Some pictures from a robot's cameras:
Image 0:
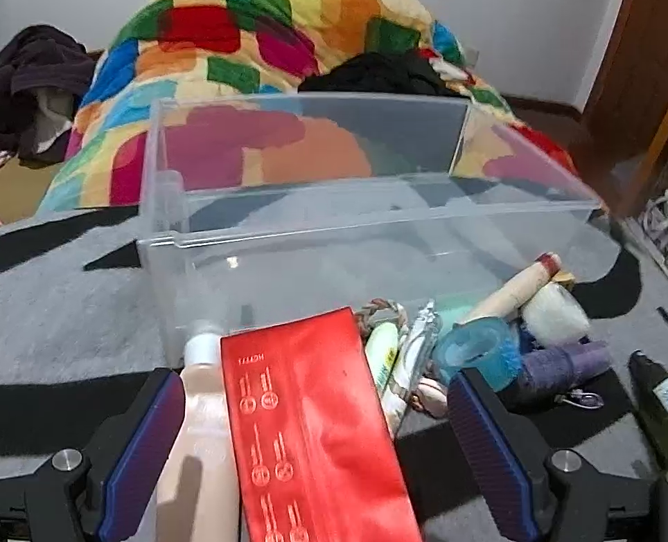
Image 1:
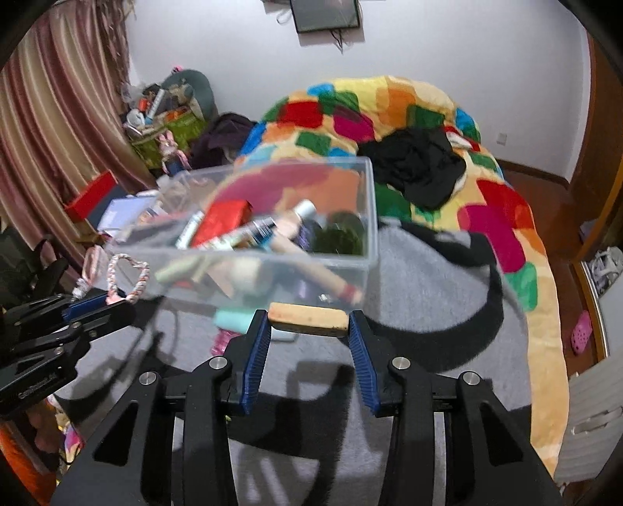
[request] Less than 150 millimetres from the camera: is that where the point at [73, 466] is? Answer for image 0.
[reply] yes
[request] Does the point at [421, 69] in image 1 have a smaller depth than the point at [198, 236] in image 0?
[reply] no
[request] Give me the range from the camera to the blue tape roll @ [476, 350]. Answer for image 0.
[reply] approximately 178 millimetres
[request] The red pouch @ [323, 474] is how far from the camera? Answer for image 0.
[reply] approximately 129 millimetres
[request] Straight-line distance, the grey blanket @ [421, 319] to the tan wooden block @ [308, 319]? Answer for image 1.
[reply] approximately 118 millimetres
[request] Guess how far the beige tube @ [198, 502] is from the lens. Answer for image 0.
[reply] approximately 130 millimetres
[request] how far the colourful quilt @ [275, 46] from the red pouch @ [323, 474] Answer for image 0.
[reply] approximately 797 millimetres
